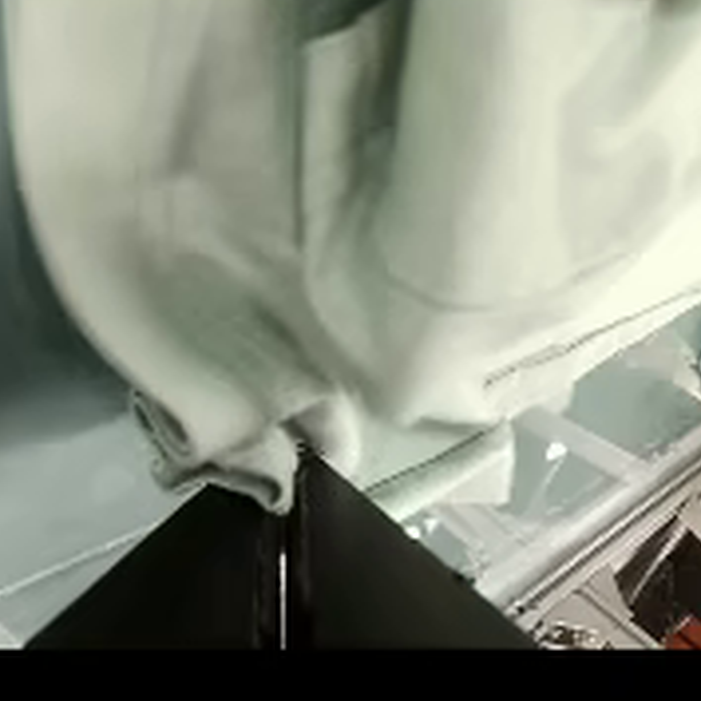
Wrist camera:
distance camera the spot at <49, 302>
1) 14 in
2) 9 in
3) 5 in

3) 5 in

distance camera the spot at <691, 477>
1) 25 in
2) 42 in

1) 25 in

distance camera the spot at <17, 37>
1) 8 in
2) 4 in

2) 4 in

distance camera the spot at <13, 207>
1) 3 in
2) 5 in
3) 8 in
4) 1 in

2) 5 in

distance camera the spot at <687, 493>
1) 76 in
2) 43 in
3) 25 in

3) 25 in

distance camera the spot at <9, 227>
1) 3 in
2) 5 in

2) 5 in

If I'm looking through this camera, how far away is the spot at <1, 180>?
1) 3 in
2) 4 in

2) 4 in

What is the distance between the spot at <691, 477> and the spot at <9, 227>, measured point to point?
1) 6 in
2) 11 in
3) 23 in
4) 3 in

3) 23 in

